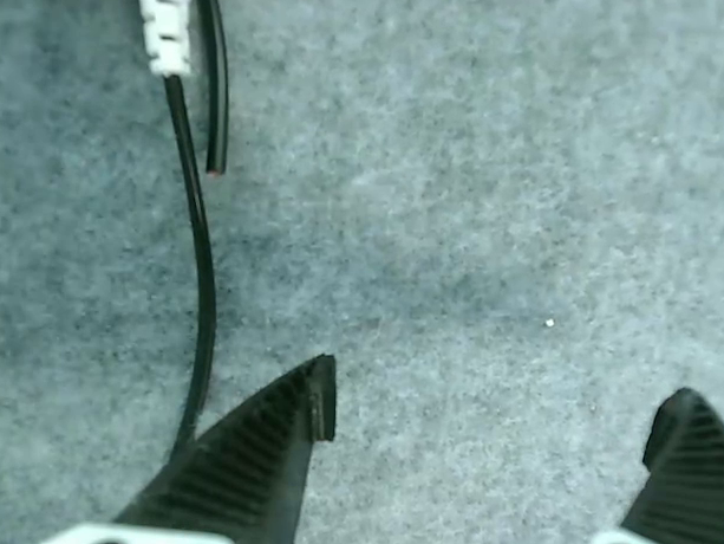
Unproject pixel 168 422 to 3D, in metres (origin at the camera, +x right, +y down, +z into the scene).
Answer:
(-0.051, 0.040, 0.142)

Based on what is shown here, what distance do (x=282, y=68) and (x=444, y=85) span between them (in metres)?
0.04

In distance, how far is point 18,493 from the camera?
0.473 ft

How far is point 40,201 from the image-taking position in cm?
13.3

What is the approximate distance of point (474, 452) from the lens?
0.472 ft

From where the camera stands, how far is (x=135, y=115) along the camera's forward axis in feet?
0.43

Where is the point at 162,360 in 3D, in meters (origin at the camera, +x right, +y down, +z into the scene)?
(-0.051, 0.023, 0.139)

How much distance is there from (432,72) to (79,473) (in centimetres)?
13.8

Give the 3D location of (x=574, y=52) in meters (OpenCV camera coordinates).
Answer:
(0.051, -0.053, 0.128)

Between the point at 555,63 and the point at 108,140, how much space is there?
0.11 meters

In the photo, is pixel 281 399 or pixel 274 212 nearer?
pixel 281 399

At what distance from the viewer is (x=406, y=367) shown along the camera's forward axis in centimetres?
14.0

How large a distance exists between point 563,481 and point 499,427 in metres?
0.02

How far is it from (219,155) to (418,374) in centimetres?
7.4

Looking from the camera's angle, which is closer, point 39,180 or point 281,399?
point 281,399

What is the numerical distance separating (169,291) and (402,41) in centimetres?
8.4

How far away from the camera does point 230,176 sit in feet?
0.43

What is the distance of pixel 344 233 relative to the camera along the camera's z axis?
0.443 feet

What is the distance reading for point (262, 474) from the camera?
0.291ft

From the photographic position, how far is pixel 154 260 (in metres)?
0.14
